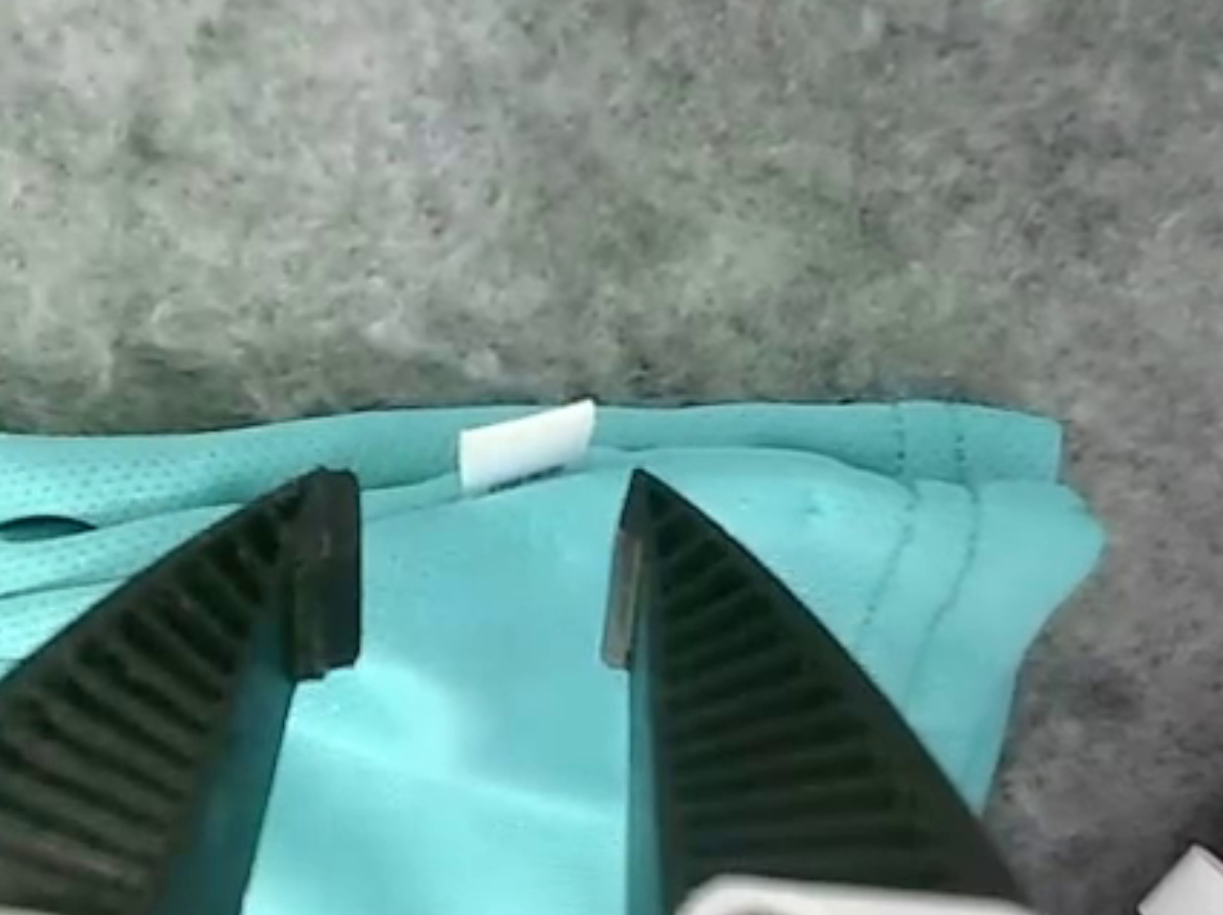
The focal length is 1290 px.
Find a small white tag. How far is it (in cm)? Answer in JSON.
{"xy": [530, 447], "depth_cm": 15.1}
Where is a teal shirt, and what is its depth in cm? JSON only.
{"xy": [856, 565], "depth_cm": 14.9}
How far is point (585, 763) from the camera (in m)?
0.168
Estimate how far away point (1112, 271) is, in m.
0.147
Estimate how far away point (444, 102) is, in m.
0.139
